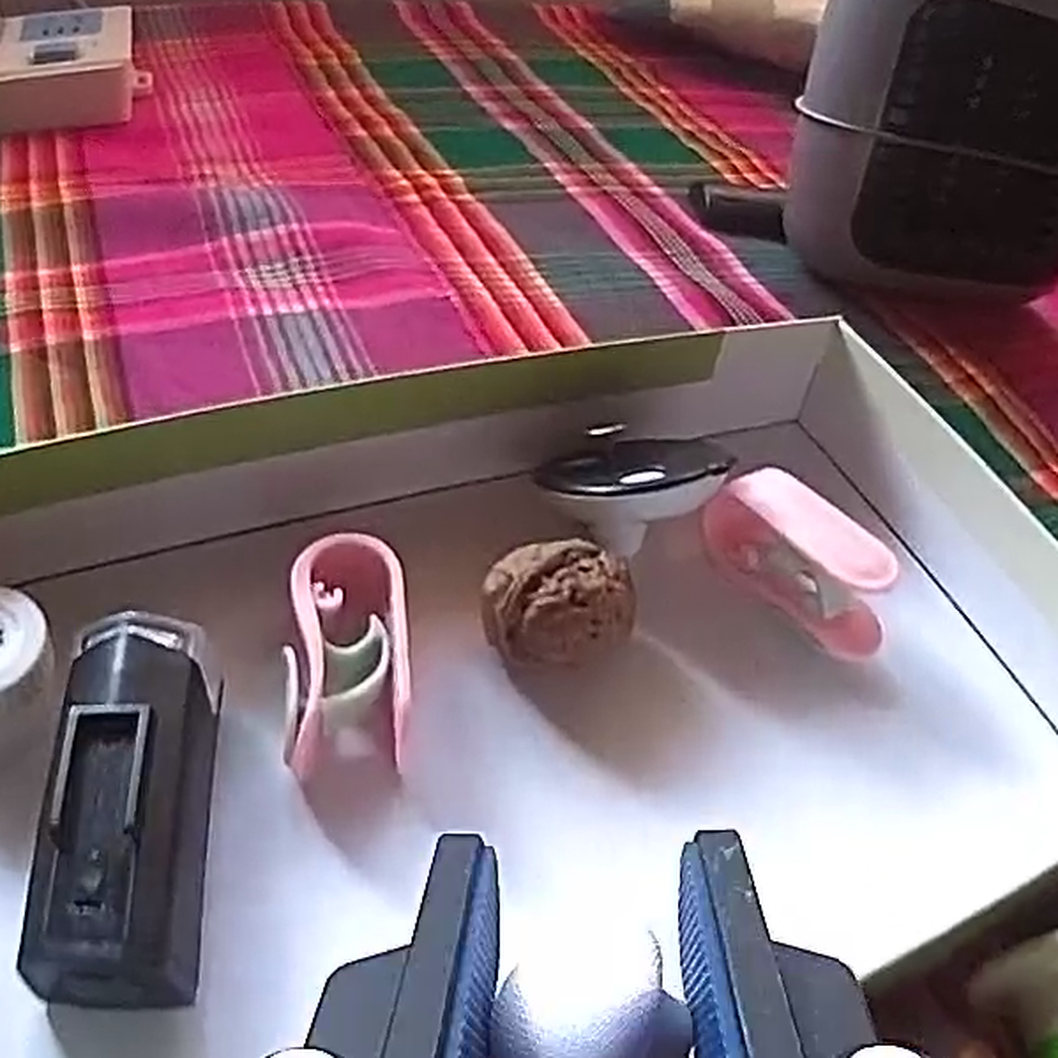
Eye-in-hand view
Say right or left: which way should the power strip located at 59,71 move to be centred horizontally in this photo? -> right
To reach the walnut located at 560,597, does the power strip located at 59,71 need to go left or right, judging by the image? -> right
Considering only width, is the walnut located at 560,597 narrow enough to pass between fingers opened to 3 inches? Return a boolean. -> True
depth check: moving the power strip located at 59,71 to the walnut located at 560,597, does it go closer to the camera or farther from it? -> closer
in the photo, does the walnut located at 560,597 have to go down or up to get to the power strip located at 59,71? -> up
